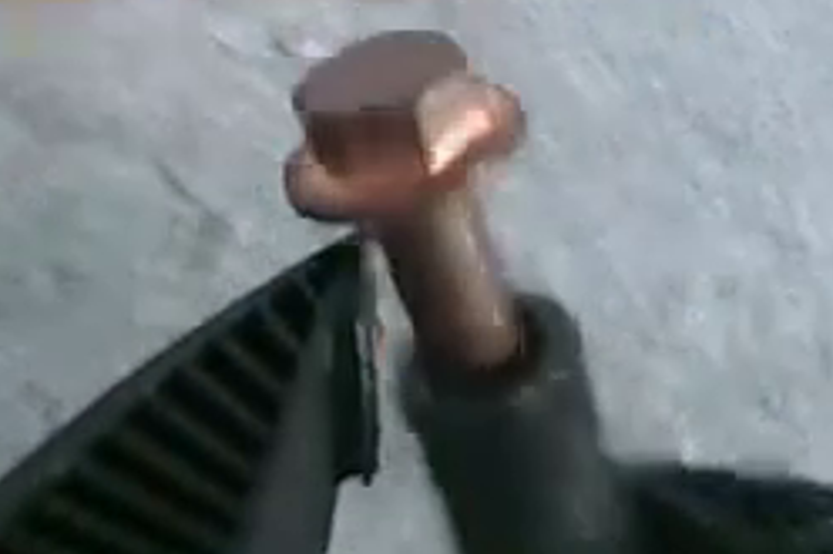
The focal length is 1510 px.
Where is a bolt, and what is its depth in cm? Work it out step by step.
Position in the image: (404, 122)
Edges: (290, 197), (478, 200)
Span in the image = √((478 - 290)² + (200 - 197)²) = 188 px
True span ≈ 1.5 cm
Distance from the camera = focal length × true span / span in the image = 1510 × 1.5 / 188 = 12.0 cm
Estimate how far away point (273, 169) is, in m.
0.273
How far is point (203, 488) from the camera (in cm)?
10.1
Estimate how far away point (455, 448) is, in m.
0.131
